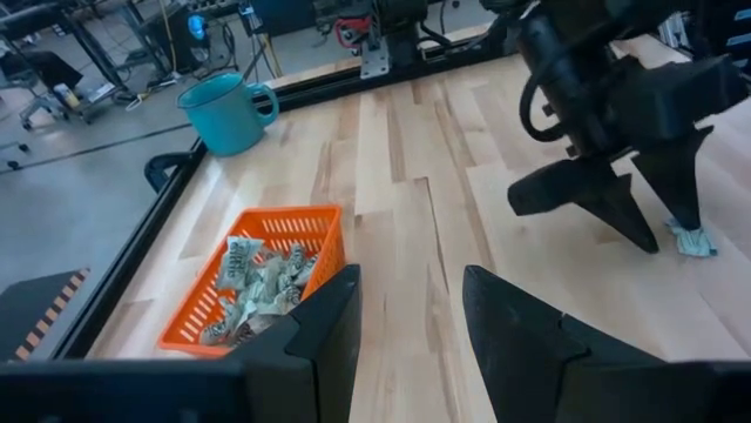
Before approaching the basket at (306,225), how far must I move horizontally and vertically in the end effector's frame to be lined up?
Left: 8.1 centimetres, down: 8.0 centimetres.

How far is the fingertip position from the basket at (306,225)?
27.3 centimetres.

